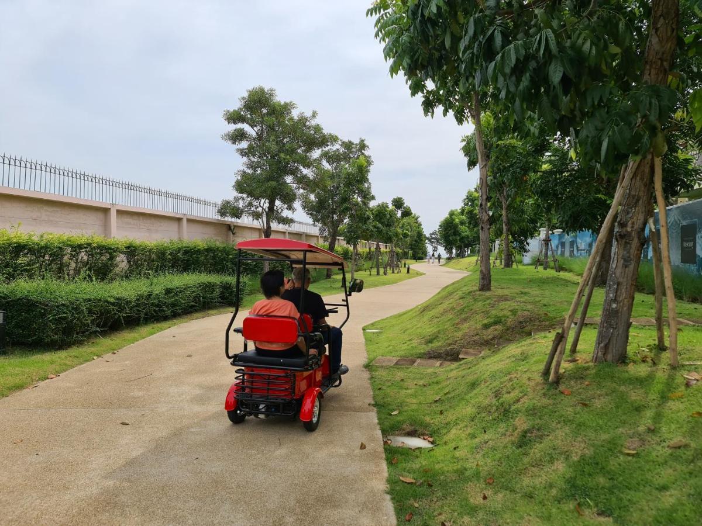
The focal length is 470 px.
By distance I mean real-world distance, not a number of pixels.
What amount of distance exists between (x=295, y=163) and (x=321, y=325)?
19.9 meters

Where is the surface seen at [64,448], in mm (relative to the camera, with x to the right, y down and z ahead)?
(-2534, 1643, 4145)

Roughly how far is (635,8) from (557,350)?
4.62 m

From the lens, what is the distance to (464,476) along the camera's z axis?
3.44m

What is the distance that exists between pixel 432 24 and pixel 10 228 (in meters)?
12.9

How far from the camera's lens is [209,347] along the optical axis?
29.2 feet

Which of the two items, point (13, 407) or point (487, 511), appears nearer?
point (487, 511)

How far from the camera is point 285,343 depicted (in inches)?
182

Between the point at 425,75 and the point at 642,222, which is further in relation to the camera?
the point at 425,75

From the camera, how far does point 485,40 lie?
3506 mm

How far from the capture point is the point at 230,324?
4719 mm

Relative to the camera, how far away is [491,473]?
3.36 metres

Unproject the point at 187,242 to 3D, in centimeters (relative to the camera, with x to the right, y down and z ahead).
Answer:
(-651, -80, 1864)

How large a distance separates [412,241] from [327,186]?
43.0 meters

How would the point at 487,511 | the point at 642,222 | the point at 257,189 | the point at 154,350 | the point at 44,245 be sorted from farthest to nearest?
the point at 257,189, the point at 44,245, the point at 154,350, the point at 642,222, the point at 487,511

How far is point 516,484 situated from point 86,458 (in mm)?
3423

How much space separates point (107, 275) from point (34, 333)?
19.7 ft

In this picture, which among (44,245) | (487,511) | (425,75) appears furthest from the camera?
(44,245)

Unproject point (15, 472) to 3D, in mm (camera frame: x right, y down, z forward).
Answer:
(-2615, 1634, 3650)

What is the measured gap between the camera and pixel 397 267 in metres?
43.9

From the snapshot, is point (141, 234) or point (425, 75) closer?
point (425, 75)

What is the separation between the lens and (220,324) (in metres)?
11.9

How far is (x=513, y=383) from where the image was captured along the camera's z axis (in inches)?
179
